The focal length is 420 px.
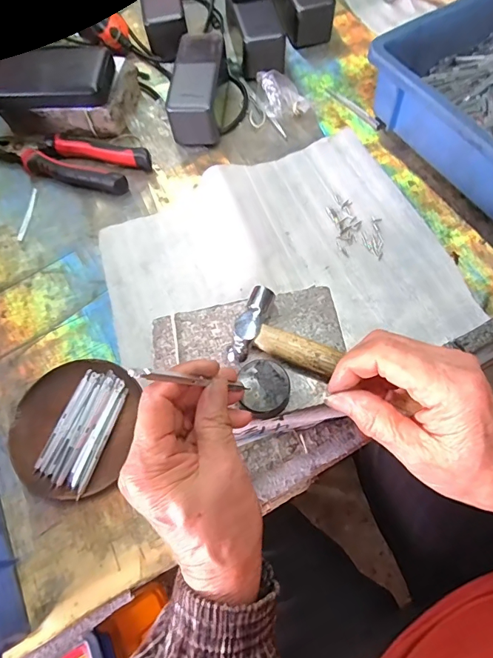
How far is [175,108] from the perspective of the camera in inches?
17.95

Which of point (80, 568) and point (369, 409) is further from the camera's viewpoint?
point (80, 568)

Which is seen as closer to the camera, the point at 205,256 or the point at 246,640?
the point at 246,640

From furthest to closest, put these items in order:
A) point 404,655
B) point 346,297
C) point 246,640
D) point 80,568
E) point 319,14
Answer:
point 319,14
point 346,297
point 80,568
point 404,655
point 246,640

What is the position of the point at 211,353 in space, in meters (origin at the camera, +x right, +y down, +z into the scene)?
(-0.027, 0.019, 0.322)

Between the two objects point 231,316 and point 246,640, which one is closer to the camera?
point 246,640

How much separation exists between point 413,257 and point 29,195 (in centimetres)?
43.5

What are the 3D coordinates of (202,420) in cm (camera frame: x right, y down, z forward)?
(-2.5, 5.2, 23.7)

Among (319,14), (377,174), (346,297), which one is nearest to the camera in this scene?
(346,297)

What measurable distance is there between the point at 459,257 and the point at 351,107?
0.23m

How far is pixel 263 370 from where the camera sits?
0.29 metres

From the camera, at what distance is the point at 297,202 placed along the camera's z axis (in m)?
0.45

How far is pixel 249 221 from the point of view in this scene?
1.381ft

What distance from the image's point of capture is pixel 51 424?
36.3cm

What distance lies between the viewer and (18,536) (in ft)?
1.11

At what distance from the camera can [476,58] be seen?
1.629ft

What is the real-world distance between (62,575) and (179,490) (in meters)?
0.19

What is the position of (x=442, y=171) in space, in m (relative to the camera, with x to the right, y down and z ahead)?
(0.211, -0.169, 0.448)

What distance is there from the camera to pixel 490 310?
385mm

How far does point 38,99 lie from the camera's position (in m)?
0.47

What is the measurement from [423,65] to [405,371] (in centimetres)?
45.1

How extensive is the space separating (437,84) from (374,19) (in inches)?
6.76

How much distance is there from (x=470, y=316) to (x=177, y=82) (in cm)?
39.6
